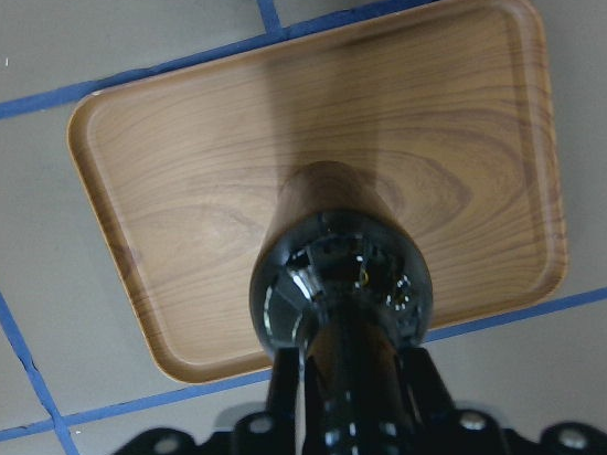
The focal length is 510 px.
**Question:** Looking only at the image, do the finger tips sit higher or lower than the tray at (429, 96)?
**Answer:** lower

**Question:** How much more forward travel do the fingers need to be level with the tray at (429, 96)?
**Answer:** approximately 0.187 m

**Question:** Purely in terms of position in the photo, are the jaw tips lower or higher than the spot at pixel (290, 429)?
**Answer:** higher

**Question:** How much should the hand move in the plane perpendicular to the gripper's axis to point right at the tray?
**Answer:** 0.066 m right; 0.105 m up

